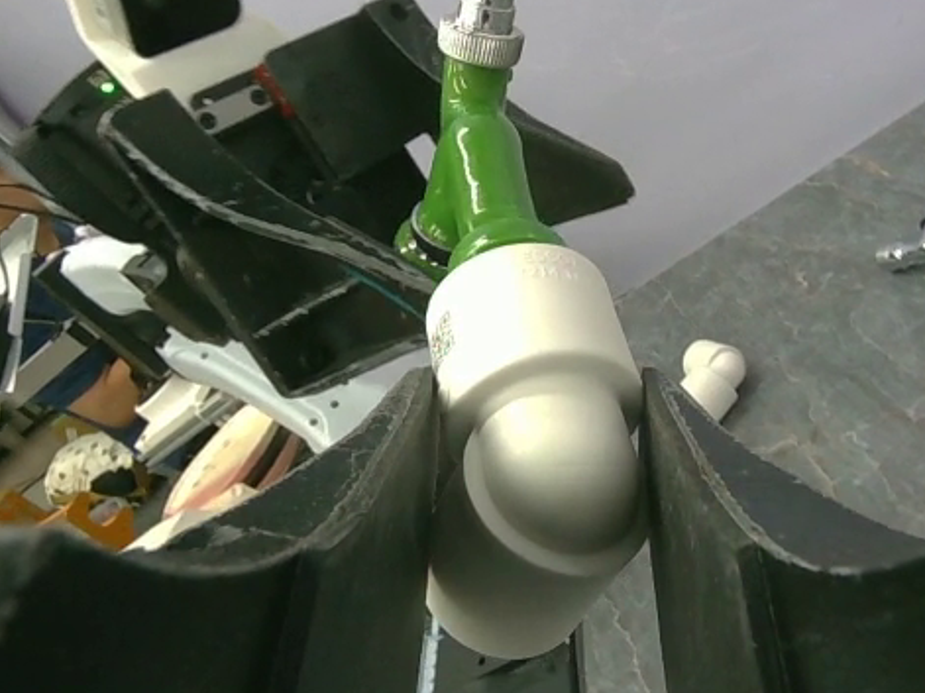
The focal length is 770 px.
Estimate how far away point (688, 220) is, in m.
0.80
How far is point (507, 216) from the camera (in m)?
0.16
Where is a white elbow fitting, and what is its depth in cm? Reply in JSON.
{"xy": [543, 507], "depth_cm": 12.1}
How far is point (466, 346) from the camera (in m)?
0.14
